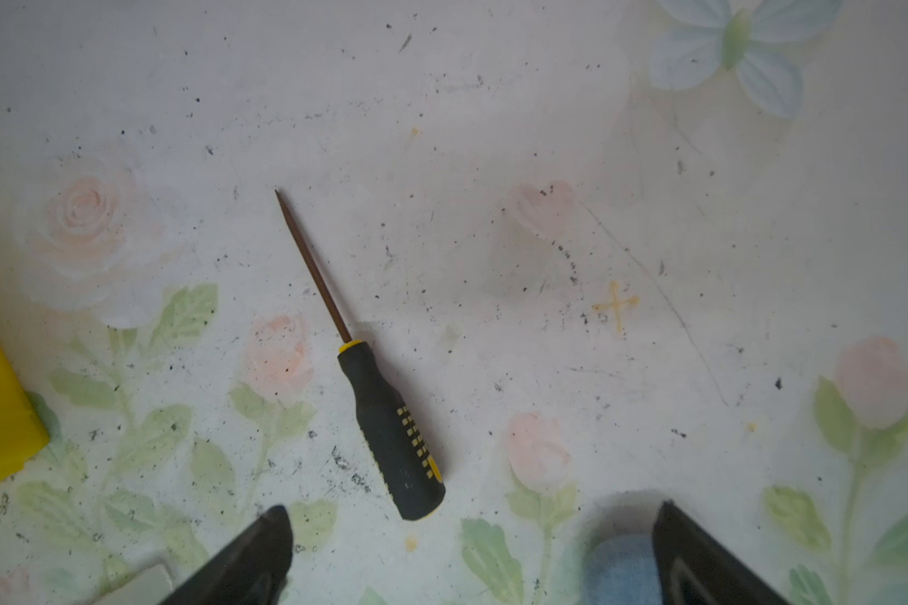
From the hand's current position, the screwdriver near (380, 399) is to the left.
